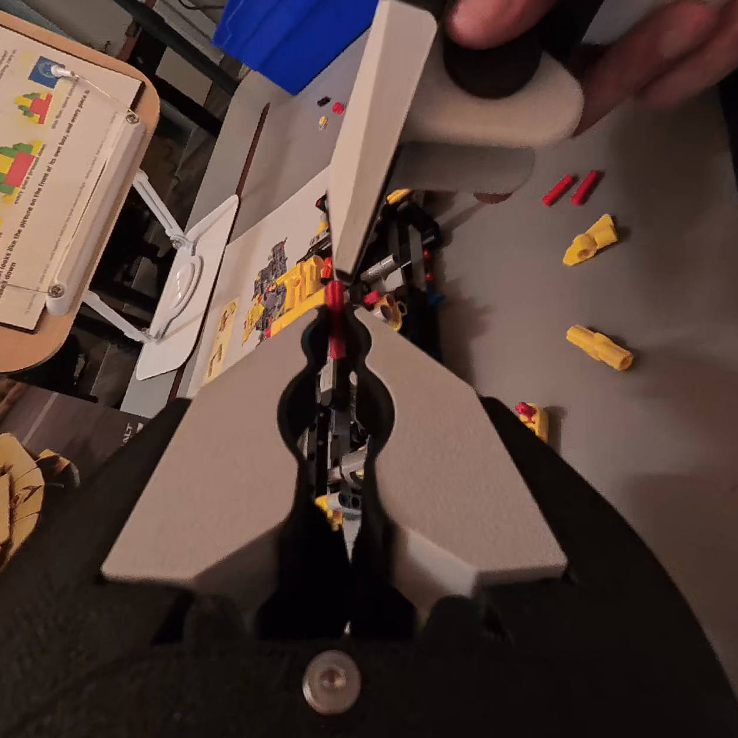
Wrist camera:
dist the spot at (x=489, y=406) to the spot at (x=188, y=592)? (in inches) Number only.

2.4

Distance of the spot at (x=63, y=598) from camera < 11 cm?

Yes.

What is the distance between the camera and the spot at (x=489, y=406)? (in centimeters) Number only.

9.5

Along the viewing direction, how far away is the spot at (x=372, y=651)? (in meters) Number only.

0.054

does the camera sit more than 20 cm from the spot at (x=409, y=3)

No.

